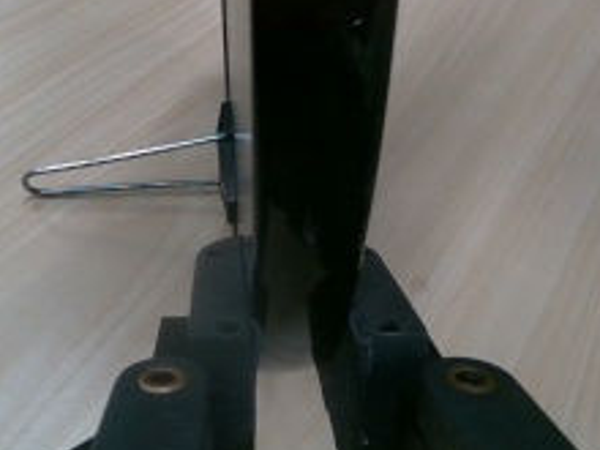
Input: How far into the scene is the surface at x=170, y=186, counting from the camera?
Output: 21.9 cm
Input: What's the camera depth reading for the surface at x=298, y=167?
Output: 7.0 cm
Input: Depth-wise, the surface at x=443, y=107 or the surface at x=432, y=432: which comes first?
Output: the surface at x=432, y=432
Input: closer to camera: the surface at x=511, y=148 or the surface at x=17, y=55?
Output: the surface at x=17, y=55
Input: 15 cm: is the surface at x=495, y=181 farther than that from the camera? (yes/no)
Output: yes
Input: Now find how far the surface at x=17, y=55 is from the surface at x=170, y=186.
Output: 9.0 cm
